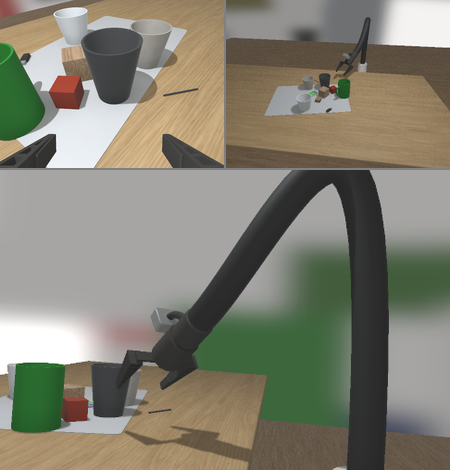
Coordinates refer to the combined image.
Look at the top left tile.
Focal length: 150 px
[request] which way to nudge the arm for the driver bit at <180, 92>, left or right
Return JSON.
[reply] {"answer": "right"}
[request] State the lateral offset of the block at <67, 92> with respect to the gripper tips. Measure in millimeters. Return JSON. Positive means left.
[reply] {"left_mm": 65}
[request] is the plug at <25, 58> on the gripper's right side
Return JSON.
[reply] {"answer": false}
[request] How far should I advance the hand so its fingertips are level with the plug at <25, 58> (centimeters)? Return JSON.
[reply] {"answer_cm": 26}
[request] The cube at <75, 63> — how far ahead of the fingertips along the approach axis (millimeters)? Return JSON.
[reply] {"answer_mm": 162}
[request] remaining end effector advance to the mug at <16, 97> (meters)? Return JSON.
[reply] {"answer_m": 0.07}
